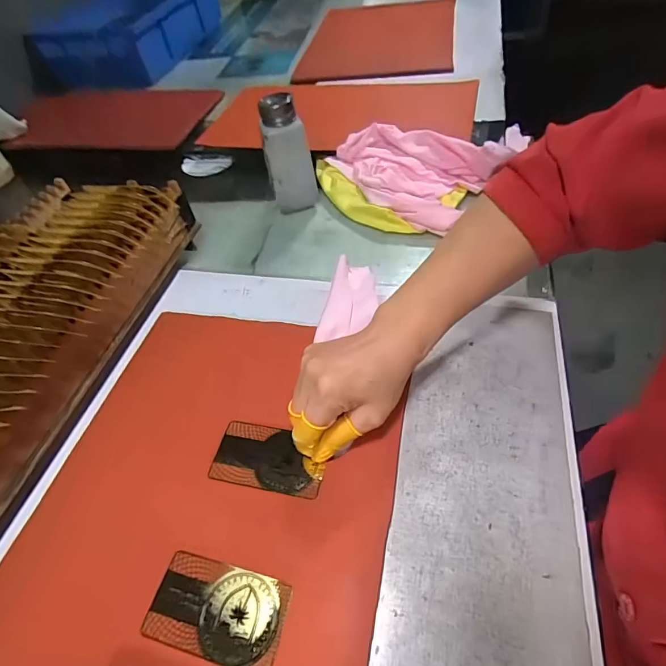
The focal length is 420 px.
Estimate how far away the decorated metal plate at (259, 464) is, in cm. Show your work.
Endpoints: (218, 447), (323, 470)
Physical span ~ 8.2 cm
Apparent span = sqrt((323 - 218)**2 + (470 - 447)**2) = 107 px
Depth = focal length * physical span / apparent span = 420 * 8.2 / 107 = 32.2 cm
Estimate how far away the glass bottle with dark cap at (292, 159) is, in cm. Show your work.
Endpoints: (273, 93), (300, 211)
Physical span ~ 14.7 cm
Apparent span = sqrt((300 - 273)**2 + (211 - 93)**2) = 121 px
Depth = focal length * physical span / apparent span = 420 * 14.7 / 121 = 51.0 cm
